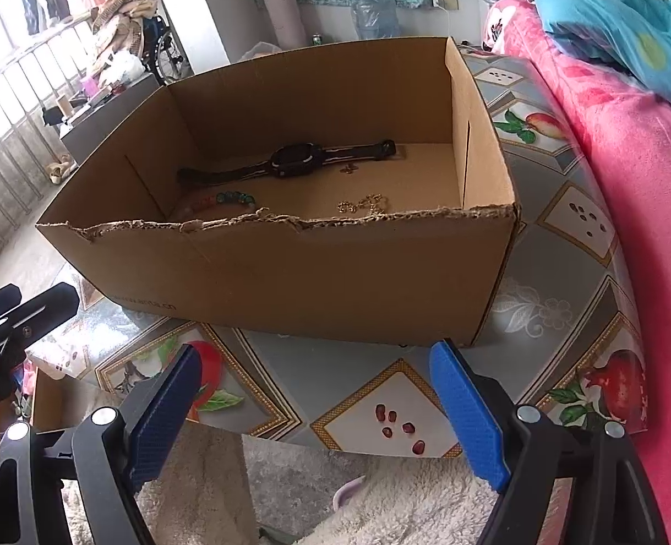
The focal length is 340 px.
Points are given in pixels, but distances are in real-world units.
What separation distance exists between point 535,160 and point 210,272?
0.295 m

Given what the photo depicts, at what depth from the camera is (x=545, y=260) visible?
0.208 m

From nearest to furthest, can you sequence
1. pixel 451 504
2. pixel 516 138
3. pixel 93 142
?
pixel 451 504
pixel 516 138
pixel 93 142

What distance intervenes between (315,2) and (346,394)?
7.670ft

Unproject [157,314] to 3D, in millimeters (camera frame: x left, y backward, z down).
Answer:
(148, -254, 36)

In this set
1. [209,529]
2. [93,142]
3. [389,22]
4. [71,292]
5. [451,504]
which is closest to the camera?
[71,292]

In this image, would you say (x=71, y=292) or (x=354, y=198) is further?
(x=354, y=198)

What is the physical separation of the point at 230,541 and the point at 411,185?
1.226 ft

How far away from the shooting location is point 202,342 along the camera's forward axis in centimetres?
23.1

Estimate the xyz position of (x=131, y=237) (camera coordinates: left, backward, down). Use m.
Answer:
(0.106, -0.154, -0.018)

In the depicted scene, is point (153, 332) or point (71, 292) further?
point (153, 332)

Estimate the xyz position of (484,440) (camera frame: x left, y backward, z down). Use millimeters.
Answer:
(-38, -73, 43)

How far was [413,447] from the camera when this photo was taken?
0.165 metres

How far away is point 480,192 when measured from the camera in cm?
16.7

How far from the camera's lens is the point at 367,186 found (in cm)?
29.6

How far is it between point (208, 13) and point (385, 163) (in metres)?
1.818

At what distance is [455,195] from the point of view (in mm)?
269

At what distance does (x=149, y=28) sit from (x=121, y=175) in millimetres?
2112

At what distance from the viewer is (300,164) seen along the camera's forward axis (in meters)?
0.314

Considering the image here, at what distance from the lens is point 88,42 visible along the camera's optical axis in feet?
5.335

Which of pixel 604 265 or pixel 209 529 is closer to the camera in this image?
pixel 604 265

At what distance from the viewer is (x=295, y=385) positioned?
0.660 ft

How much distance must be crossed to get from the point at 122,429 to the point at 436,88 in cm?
32.4
